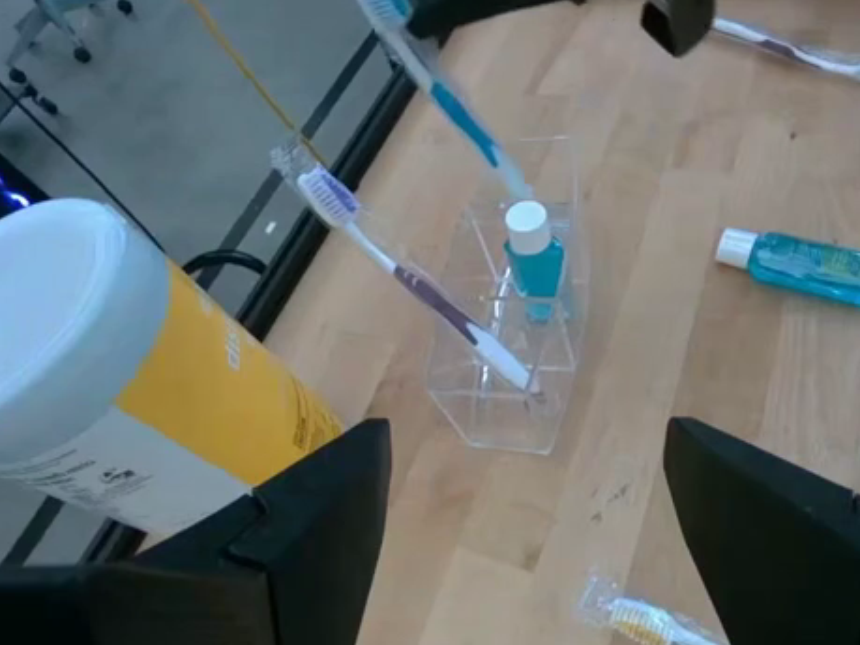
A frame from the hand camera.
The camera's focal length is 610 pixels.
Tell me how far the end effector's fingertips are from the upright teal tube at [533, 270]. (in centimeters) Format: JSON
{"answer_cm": 25.2}
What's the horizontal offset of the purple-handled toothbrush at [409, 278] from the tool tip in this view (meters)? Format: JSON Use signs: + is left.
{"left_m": 0.042}
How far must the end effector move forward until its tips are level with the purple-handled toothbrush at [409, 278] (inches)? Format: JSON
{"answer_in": 8.4}
